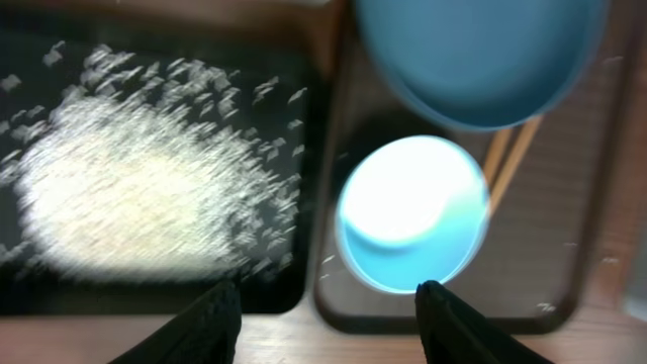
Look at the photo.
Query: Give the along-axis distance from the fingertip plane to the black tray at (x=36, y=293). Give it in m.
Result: 0.098 meters
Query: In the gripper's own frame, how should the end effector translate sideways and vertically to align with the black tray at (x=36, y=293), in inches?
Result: left: 7.9 inches / down: 3.8 inches
